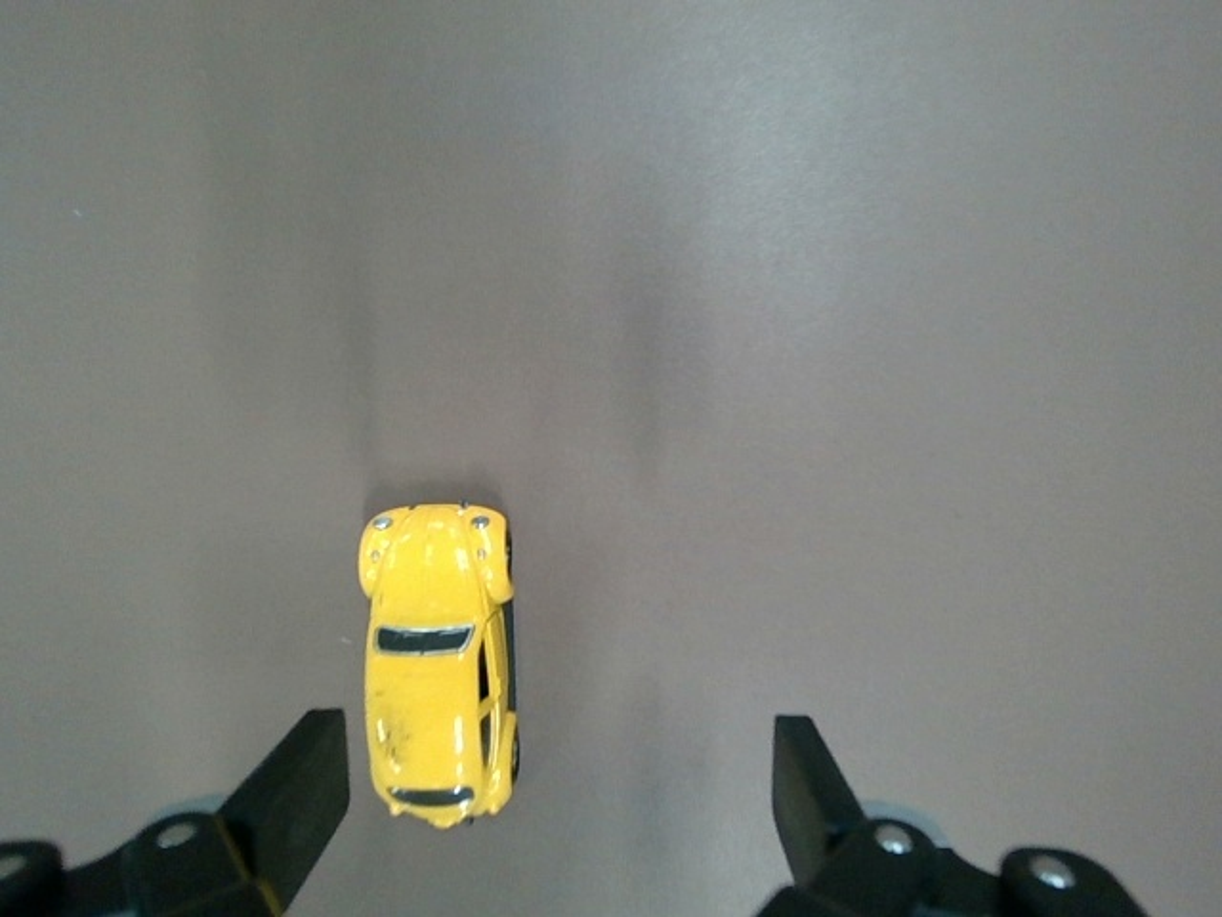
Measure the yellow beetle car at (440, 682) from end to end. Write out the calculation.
True size ≈ 10.0 cm
Opposite edges: (433, 504), (446, 827)
Size in pixels = sqrt((446 - 433)^2 + (827 - 504)^2) = 323 px
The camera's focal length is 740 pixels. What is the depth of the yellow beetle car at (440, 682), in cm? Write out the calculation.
Depth = focal length * true size / size in pixels = 740 * 10.0 / 323 = 22.9 cm
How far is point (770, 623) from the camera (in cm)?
25.0
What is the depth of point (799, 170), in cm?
24.2
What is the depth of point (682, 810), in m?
0.25
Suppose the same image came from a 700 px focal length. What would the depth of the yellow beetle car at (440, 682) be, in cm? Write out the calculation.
Depth = focal length * true size / size in pixels = 700 * 10.0 / 323 = 21.7 cm
